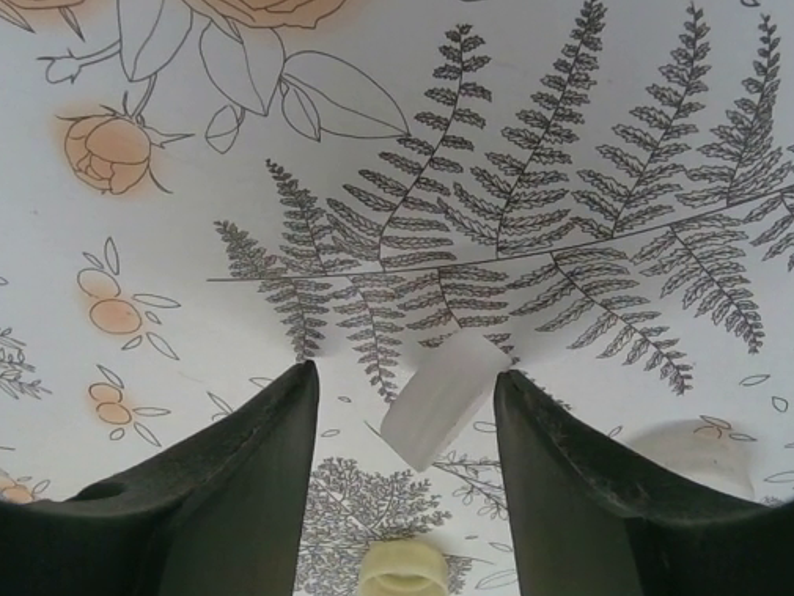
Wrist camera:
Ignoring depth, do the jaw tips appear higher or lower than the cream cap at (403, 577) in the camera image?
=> The jaw tips are higher in the camera image.
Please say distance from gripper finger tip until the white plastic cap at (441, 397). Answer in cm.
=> That's about 1.0 centimetres.
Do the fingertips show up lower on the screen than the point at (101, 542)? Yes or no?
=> No.
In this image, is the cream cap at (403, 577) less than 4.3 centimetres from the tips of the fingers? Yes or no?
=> No.
